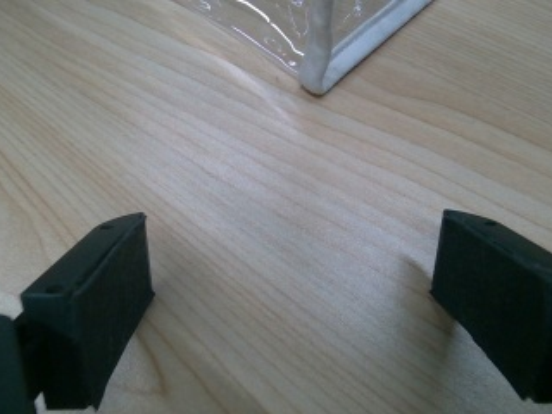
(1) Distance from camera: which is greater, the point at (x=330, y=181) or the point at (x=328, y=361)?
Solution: The point at (x=330, y=181)
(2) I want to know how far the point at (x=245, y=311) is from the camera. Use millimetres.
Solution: Approx. 100 millimeters
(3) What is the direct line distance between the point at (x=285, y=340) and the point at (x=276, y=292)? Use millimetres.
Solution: Approx. 13 millimeters
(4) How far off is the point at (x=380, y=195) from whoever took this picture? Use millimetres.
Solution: Approx. 120 millimeters
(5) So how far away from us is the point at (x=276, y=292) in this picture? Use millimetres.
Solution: Approx. 103 millimeters
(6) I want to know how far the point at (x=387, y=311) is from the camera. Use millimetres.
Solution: Approx. 102 millimeters
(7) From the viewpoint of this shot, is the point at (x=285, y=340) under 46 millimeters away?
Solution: No
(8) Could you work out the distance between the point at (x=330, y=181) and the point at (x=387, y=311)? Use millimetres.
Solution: Approx. 43 millimeters
